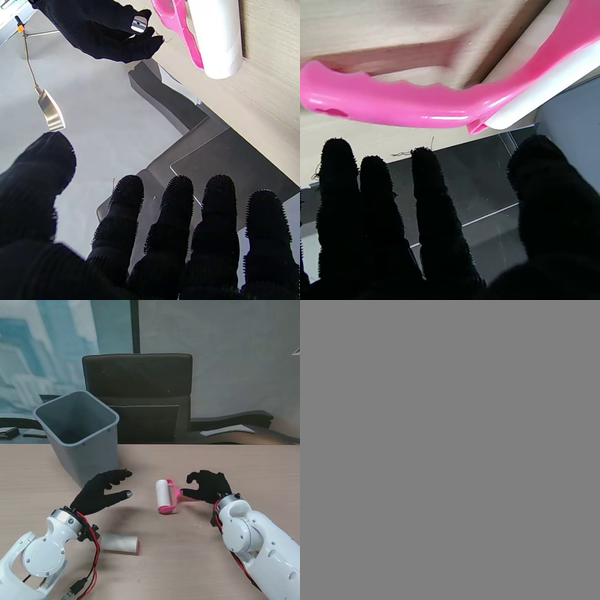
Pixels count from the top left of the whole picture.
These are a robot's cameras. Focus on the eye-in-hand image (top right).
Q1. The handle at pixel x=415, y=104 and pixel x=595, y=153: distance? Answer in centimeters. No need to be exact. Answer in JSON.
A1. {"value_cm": 29}

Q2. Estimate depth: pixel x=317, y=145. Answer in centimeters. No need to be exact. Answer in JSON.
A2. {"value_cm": 19}

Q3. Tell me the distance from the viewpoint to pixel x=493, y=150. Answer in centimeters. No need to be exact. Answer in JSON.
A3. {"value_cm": 57}

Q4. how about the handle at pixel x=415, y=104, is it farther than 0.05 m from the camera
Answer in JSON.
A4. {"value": true}

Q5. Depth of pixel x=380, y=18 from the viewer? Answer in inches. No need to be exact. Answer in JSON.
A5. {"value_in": 4}

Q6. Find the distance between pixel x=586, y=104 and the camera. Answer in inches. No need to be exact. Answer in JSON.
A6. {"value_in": 13}

